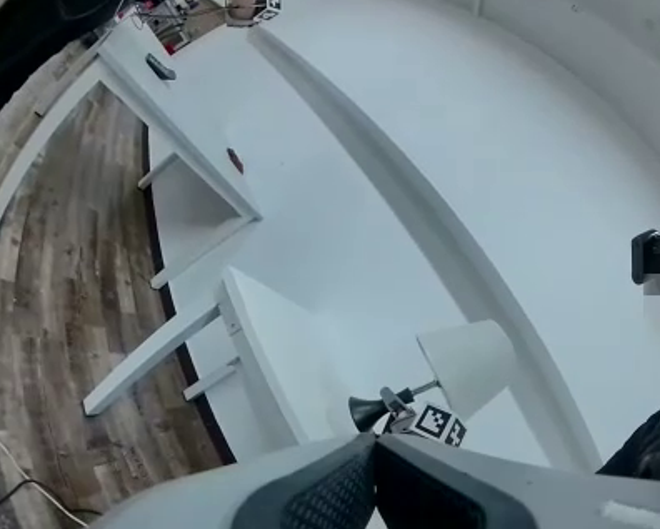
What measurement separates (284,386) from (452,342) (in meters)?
0.346

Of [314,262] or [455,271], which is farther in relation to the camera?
[314,262]

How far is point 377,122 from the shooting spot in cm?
120.1

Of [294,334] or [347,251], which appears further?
[347,251]

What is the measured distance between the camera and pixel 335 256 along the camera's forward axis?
115.1 cm

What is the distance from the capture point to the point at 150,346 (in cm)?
57.2

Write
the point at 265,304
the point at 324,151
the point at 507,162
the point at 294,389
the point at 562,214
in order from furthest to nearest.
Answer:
the point at 324,151, the point at 507,162, the point at 562,214, the point at 265,304, the point at 294,389

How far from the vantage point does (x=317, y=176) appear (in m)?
1.342

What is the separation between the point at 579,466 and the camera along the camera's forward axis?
0.528 m

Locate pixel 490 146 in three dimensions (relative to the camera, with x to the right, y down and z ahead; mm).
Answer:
(726, -590, 1023)

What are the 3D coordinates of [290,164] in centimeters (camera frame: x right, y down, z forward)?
(-22.3, -55.9, 141.5)

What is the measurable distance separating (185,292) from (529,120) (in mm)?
2027

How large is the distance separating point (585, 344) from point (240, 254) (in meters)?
1.573

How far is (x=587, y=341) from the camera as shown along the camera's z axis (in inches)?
24.67

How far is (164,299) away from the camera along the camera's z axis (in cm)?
130.8

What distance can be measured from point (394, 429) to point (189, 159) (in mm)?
1058

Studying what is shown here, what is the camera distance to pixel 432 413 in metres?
0.370

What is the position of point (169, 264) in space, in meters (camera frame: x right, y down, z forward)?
(-0.901, -0.025, 1.344)

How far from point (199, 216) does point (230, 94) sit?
3.729 ft

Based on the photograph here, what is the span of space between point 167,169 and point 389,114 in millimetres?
1513

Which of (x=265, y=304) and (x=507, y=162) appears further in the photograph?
(x=507, y=162)

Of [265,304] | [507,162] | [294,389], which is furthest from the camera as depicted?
[507,162]

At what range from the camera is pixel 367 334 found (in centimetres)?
99.1
